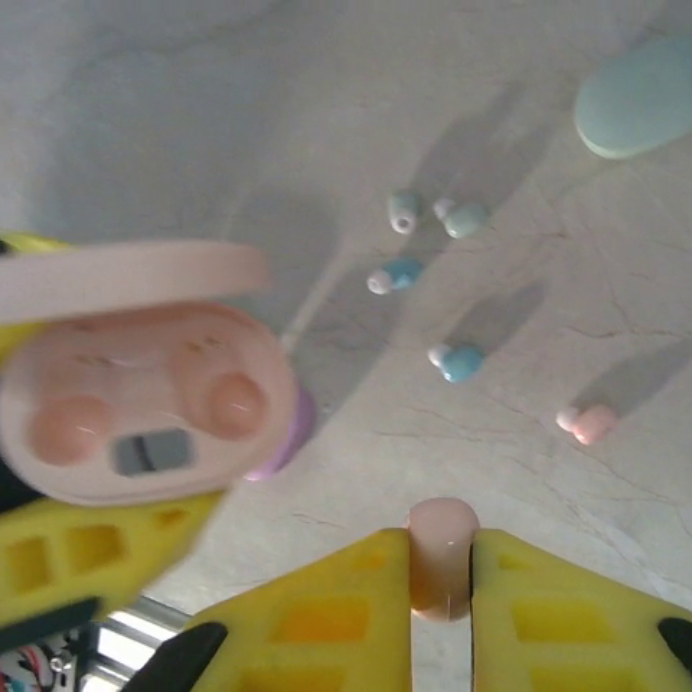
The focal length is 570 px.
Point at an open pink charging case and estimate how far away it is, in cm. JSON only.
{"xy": [143, 397], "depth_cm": 11.6}
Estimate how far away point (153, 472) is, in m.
0.116
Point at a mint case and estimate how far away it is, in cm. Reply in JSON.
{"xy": [648, 94], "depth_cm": 24.0}
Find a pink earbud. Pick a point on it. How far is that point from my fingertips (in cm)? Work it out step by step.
Where the fingertips would meet: pixel (440, 561), depth ≈ 9.3 cm
Pink earbud: pixel (443, 548), depth ≈ 8.7 cm
Forward = object depth - fingertip depth = 8.7 - 9.3 = -0.6 cm
Right of the fingertips ≈ 0.0 cm
Down from the fingertips ≈ -0.4 cm
Distance = √(forward² + right² + down²) = √((-0.6)² + 0.0² + (-0.4)²) = 0.7 cm
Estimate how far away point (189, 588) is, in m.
0.370
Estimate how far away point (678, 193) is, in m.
0.263
